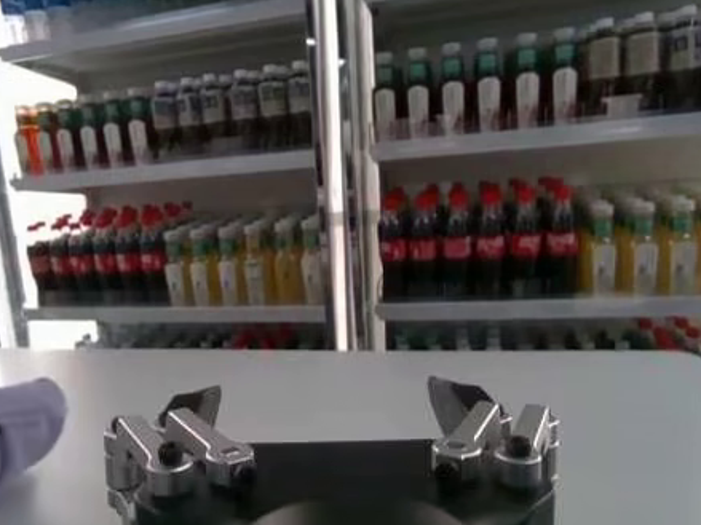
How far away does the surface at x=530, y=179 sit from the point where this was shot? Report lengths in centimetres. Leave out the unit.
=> 142.3
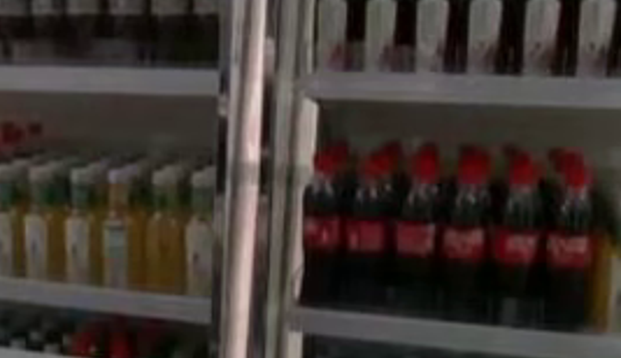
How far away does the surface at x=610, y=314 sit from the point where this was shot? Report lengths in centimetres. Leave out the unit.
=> 110.8
